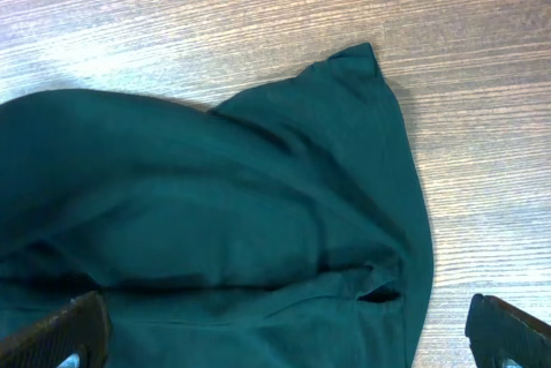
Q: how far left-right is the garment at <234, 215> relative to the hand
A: 5.1 cm to the left
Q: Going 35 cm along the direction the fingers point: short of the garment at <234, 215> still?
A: No
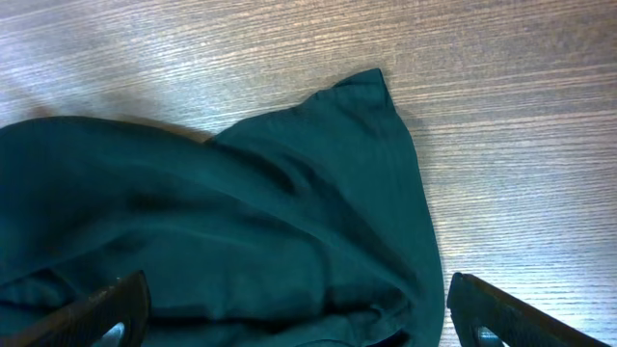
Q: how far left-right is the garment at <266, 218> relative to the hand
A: 3.0 cm to the left
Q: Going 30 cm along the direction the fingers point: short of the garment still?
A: No
